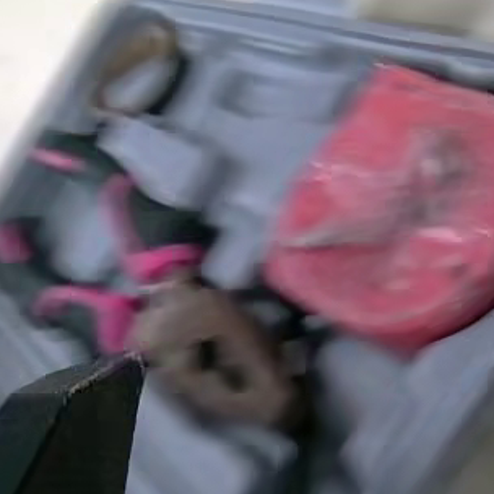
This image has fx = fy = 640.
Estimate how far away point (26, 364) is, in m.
0.205
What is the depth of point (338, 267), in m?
0.138
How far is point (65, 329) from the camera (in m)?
0.199
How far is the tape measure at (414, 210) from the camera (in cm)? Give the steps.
Real size ≈ 5.7 cm
Endpoints: (348, 333), (479, 91)
Size in pixels = √((479 - 348)² + (333 - 91)²) = 275 px
Distance = focal length · real size / size in pixels = 640 · 5.7 / 275 = 13.3 cm
